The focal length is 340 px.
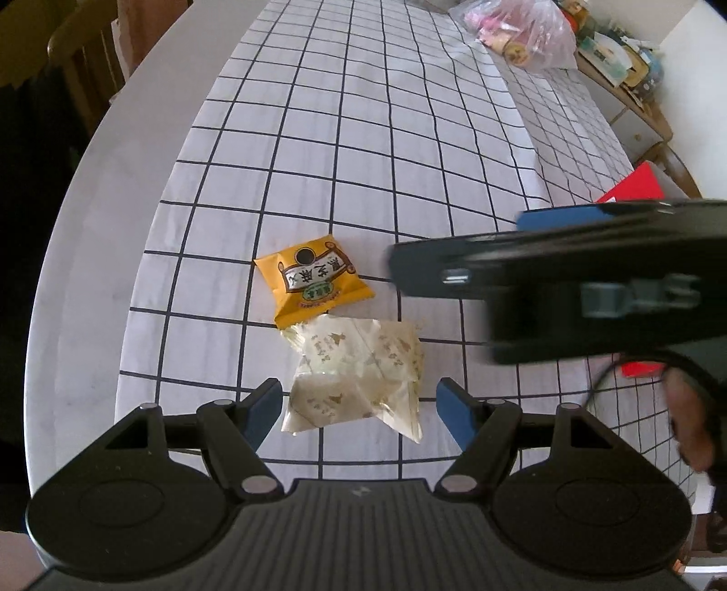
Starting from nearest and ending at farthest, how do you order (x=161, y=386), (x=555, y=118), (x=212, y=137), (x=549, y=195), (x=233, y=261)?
1. (x=161, y=386)
2. (x=233, y=261)
3. (x=212, y=137)
4. (x=549, y=195)
5. (x=555, y=118)

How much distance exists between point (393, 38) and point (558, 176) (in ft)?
0.909

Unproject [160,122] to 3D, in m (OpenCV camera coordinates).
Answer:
(-0.165, -0.149, 0.216)

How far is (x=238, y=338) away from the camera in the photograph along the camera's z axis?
18.2 cm

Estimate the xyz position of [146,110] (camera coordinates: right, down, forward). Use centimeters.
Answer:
(-18.5, -16.7, 21.6)

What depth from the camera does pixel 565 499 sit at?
0.048m

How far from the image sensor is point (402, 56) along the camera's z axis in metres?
0.333

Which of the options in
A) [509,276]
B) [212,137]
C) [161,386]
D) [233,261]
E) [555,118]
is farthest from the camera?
[555,118]

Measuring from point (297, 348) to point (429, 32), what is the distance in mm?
506

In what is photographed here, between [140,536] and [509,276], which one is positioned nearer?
[140,536]

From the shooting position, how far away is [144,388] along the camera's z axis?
0.157 metres

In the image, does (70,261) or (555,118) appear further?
(555,118)

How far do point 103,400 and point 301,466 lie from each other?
4.74 inches

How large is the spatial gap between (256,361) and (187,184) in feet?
0.433

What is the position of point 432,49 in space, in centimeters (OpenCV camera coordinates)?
(9.9, -34.8, 36.5)

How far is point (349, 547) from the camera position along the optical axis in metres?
0.044

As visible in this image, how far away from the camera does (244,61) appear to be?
0.261m

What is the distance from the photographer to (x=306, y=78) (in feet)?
0.893

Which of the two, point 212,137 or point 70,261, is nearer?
point 70,261

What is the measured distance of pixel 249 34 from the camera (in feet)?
0.920

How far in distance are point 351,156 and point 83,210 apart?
0.690 ft

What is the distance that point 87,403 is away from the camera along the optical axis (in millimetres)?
142

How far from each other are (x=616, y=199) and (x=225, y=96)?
0.407 m
